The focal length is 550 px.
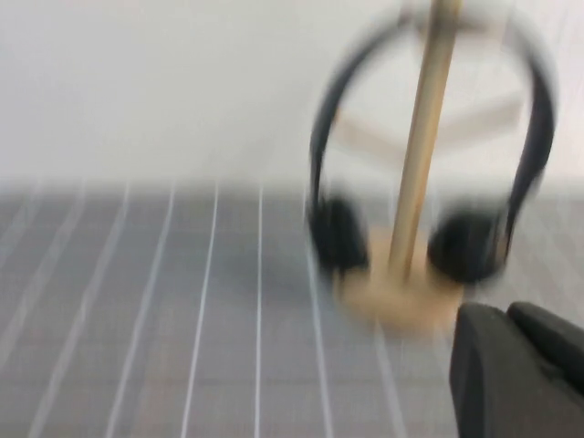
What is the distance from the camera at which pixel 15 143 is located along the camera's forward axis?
59.9 cm

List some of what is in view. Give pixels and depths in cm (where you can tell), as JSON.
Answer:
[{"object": "headphones", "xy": [338, 232]}, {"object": "stand", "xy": [421, 155], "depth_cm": 41.3}]

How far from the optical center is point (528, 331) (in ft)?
0.328

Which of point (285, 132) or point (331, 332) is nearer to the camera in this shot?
point (331, 332)

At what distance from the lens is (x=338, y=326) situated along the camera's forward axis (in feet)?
1.440

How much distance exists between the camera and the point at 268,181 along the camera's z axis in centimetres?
62.9

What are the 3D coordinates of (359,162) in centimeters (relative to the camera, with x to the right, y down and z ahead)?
(8.2, -7.1, 61.9)

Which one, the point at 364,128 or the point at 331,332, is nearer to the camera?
the point at 331,332

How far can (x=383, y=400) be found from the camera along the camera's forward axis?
37.0 cm

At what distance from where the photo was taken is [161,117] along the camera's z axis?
588 mm

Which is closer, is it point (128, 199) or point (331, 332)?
point (331, 332)

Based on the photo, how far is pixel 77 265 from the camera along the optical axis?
505mm

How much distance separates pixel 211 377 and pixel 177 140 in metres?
0.301

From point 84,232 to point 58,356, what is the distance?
0.604 ft

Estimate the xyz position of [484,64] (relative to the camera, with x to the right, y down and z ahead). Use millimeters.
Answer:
(201, -164, 563)

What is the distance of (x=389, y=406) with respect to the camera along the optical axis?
36.5 centimetres

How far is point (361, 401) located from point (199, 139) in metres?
0.346

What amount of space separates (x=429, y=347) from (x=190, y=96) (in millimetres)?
346
